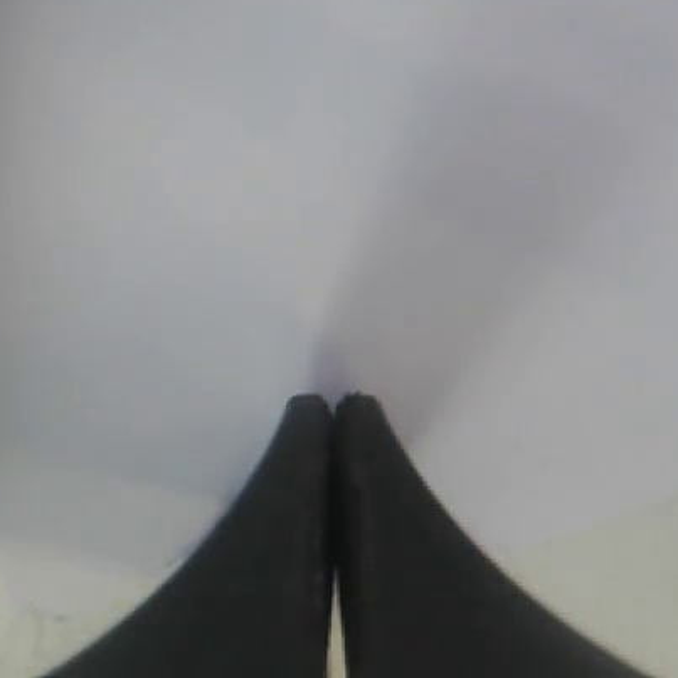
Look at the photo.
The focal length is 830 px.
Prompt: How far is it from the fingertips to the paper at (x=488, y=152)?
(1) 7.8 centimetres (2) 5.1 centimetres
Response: (2)

